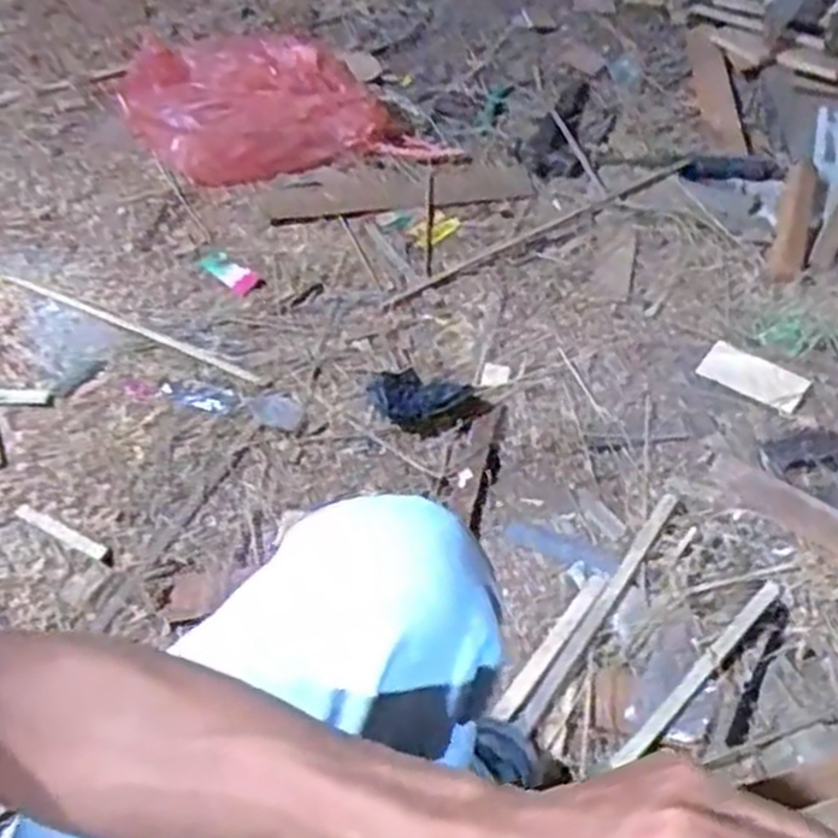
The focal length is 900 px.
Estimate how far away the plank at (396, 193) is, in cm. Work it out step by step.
Opposite edges: (258, 202), (530, 176)
Real span: about 39.1 cm
Span in pixels = sqrt((530 - 258)^2 + (202 - 176)^2) = 273 px
Distance from the camera = focal length * real span / span in pixels = 900 * 39.1 / 273 = 128.9 cm
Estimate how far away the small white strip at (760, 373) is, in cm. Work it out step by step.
Opposite edges: (703, 357), (802, 400)
Real span: about 13.1 cm
Span in pixels = sqrt((802 - 703)^2 + (400 - 357)^2) = 108 px
Distance from the camera = focal length * real span / span in pixels = 900 * 13.1 / 108 = 109.2 cm
